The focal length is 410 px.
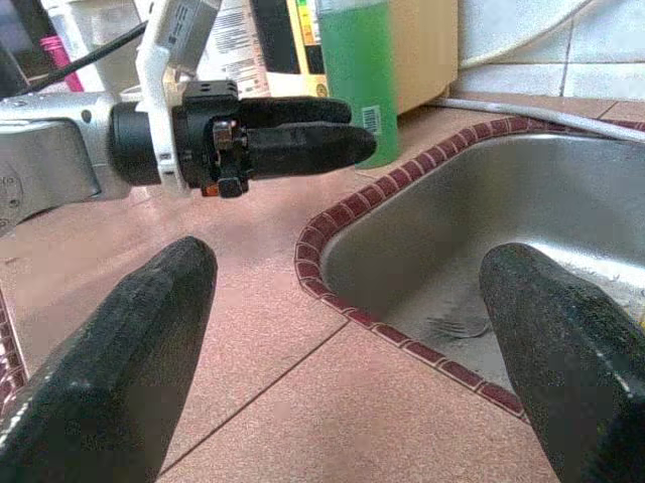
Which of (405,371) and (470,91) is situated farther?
(470,91)

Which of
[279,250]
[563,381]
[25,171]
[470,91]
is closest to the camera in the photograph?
[563,381]

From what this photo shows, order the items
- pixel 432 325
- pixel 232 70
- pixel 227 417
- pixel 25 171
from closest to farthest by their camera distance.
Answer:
pixel 227 417
pixel 25 171
pixel 432 325
pixel 232 70

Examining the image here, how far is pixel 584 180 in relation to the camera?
40.6 cm

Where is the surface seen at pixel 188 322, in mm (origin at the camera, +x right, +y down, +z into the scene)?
(-27, 17, 80)

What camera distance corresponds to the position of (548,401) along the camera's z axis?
72 mm

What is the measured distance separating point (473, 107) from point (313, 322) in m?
0.37

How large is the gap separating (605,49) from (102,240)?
531 mm

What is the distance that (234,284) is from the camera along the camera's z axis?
0.27m

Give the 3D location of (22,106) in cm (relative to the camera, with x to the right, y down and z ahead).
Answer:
(-15.2, -6.5, 20.3)

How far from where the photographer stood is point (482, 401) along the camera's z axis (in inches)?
6.58

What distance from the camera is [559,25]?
0.44m

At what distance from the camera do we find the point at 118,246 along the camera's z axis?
348 millimetres

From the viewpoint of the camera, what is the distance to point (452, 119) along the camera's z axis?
0.47 metres

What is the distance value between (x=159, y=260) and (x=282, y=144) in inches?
5.69

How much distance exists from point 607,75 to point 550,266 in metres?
0.47

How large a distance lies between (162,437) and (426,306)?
0.38 metres

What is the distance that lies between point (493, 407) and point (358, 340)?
6.9 centimetres

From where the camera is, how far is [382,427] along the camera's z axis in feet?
0.54

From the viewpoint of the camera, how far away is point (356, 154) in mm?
234

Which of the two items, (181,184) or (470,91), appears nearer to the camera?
(181,184)

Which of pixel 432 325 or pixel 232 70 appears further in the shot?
pixel 232 70

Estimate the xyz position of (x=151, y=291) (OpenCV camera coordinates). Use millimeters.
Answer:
(-30, 10, 71)
